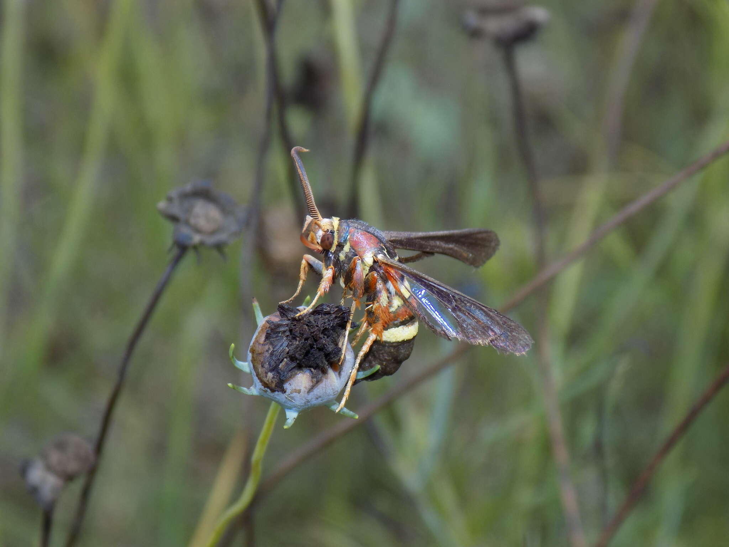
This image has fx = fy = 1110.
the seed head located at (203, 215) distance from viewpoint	3.9in
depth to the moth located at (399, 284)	3.6in
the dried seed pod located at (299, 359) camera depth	3.3in
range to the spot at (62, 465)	3.9in
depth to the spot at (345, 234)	3.6in
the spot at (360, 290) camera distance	3.6in
